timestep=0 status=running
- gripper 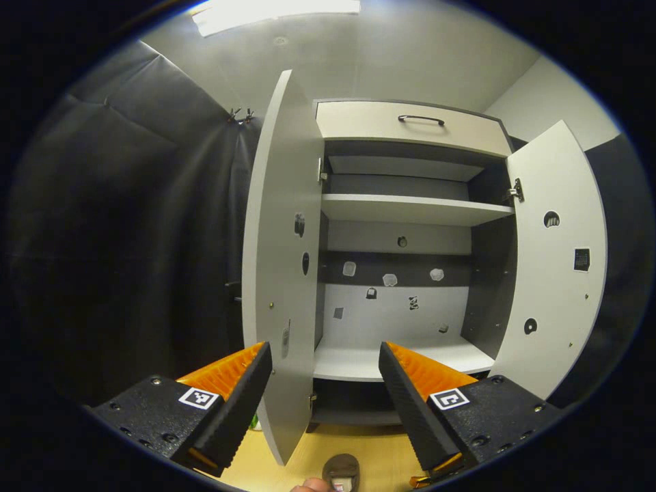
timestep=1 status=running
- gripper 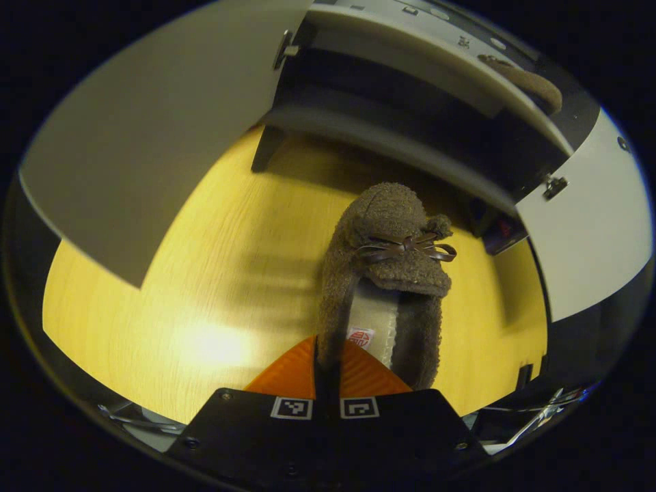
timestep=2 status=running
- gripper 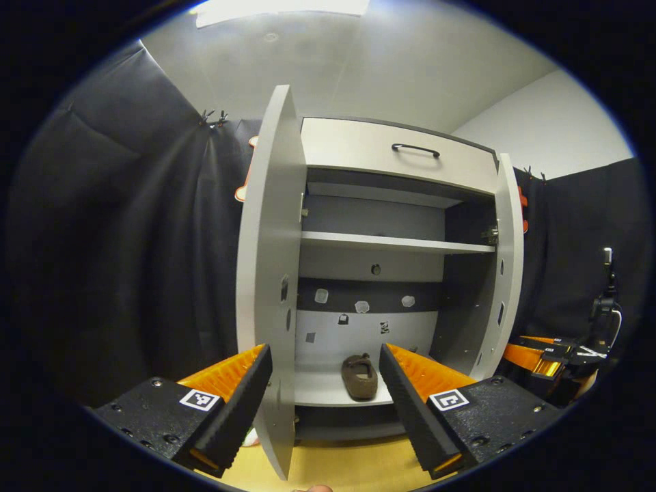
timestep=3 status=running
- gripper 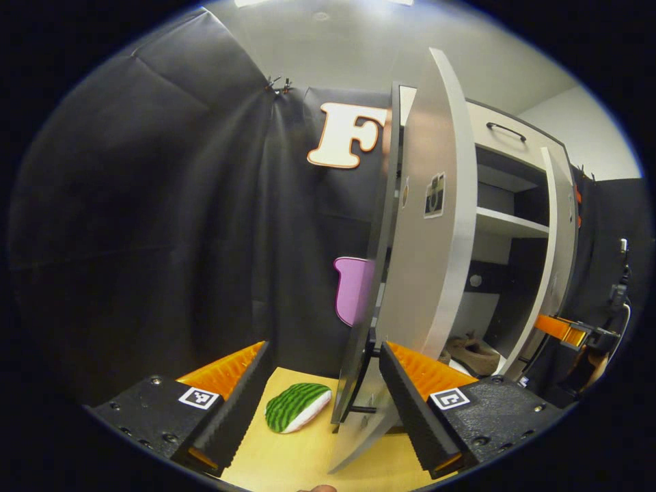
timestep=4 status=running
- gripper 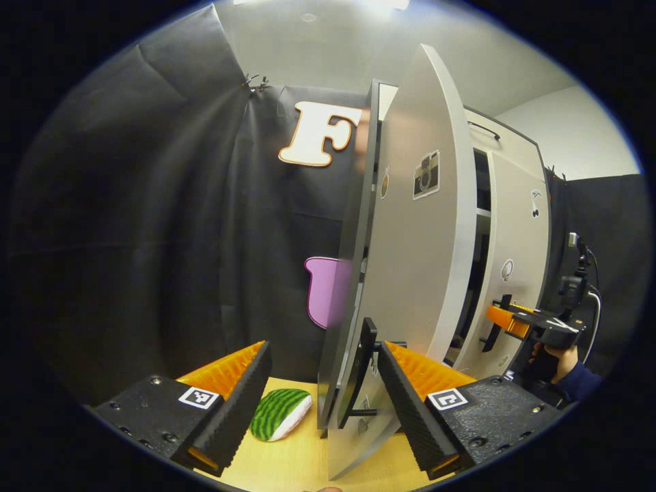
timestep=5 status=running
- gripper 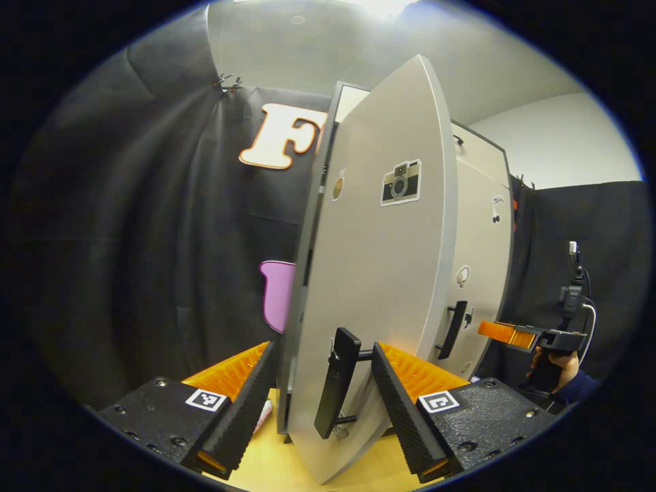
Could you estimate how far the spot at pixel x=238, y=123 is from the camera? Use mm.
597 mm
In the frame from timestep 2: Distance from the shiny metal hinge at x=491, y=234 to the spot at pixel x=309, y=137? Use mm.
501 mm
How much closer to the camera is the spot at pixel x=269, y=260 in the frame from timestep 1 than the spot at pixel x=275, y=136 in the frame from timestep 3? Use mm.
435 mm
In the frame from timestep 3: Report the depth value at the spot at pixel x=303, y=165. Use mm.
669 mm
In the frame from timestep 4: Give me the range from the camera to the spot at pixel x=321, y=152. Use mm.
638 mm
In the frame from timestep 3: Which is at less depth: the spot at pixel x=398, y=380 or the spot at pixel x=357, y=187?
the spot at pixel x=398, y=380
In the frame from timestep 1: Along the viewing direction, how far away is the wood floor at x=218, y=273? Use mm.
201 mm
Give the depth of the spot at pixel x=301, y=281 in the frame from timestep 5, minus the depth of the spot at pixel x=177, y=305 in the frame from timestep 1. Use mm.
162 mm
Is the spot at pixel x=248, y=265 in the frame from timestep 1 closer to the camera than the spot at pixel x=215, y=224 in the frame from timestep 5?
yes
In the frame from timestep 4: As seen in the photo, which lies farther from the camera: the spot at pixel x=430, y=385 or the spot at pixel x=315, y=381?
the spot at pixel x=315, y=381
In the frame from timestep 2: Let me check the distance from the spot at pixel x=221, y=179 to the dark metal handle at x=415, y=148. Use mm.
638 mm
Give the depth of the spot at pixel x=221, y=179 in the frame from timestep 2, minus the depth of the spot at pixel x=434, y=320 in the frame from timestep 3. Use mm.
570 mm
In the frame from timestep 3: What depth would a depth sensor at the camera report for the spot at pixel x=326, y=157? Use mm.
658 mm
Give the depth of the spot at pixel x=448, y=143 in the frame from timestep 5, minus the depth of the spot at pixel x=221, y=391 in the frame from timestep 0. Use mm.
55 mm
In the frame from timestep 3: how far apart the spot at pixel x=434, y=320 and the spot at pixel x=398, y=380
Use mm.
49 mm
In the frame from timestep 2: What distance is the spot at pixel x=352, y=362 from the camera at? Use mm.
536 mm
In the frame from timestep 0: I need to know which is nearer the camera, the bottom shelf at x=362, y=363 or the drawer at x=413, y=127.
the drawer
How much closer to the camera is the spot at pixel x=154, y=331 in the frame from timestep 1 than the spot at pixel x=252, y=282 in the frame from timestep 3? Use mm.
503 mm
